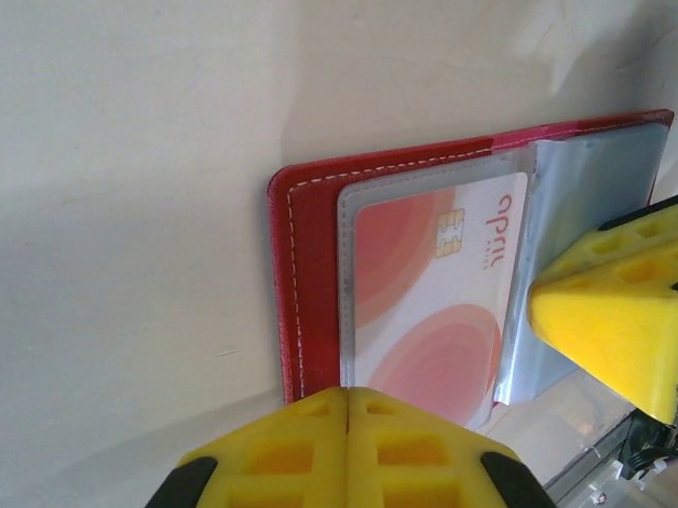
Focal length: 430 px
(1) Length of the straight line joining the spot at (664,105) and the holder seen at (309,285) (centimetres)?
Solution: Estimated: 15.6 centimetres.
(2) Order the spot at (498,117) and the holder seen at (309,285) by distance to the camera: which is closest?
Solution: The holder seen at (309,285) is in front.
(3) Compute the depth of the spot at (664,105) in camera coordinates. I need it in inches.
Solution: Estimated at 6.1 inches.
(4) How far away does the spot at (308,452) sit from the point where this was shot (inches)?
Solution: Roughly 2.8 inches.
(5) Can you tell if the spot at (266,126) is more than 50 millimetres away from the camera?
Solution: Yes.
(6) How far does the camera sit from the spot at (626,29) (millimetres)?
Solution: It's 124 millimetres away.
